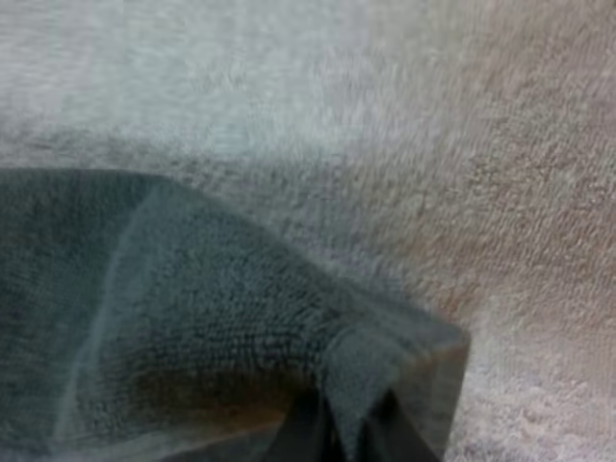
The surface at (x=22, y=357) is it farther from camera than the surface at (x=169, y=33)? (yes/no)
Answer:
No
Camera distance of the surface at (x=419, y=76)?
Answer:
0.274m
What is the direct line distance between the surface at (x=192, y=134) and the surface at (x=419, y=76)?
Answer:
0.113m
